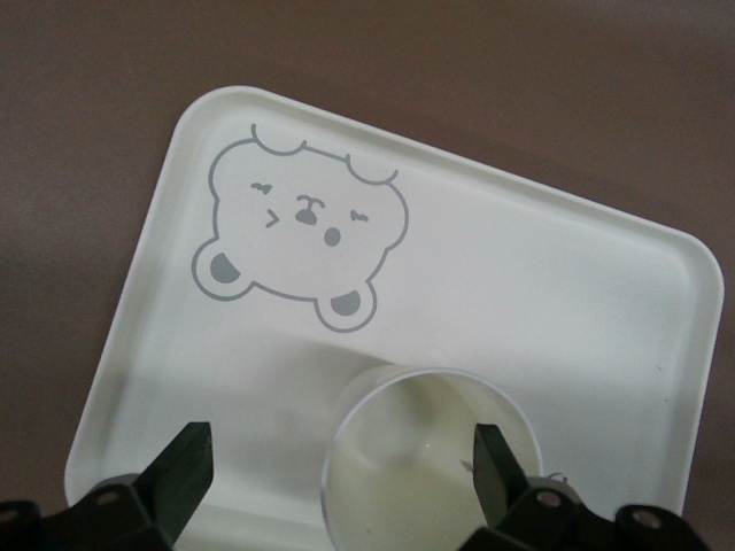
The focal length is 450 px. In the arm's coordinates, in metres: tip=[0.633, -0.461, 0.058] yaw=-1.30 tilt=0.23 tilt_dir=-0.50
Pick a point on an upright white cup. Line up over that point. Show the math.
Upright white cup: pixel (431, 459)
Going straight down, the gripper lands at: (335, 427)
Offset right in the picture ≈ 0.049 m
Offset up in the picture ≈ -0.024 m
Picture right, in the arm's axes = (cos(yaw), sin(yaw)) = (cos(-1.30), sin(-1.30)) = (0.267, -0.964)
Picture up, in the arm's axes = (-sin(yaw), cos(yaw)) = (0.964, 0.267)
Move = offset right * picture right + offset up * picture up = 0.049 * (0.267, -0.964) + (-0.024) * (0.964, 0.267) = (-0.010, -0.054) m
Goal = tip + move = (0.633, -0.461) + (-0.010, -0.054) = (0.623, -0.515) m
Length of the move = sqrt((-0.010)^2 + (-0.054)^2) = 0.055 m
Lined up before the move (within 0.02 m)? 0.055 >= 0.02, so no
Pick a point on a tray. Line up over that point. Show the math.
Tray: pixel (550, 286)
Going straight down, the gripper lands at: (335, 427)
Offset right in the picture ≈ 0.122 m
Offset up in the picture ≈ 0.064 m
Picture right, in the arm's axes = (cos(yaw), sin(yaw)) = (cos(-1.30), sin(-1.30)) = (0.267, -0.964)
Picture up, in the arm's axes = (-sin(yaw), cos(yaw)) = (0.964, 0.267)
Move = offset right * picture right + offset up * picture up = 0.122 * (0.267, -0.964) + 0.064 * (0.964, 0.267) = (0.094, -0.101) m
Goal = tip + move = (0.633, -0.461) + (0.094, -0.101) = (0.727, -0.562) m
Length of the move = sqrt(0.094^2 + (-0.101)^2) = 0.138 m
Lined up before the move (within 0.02 m)? 0.138 >= 0.02, so no
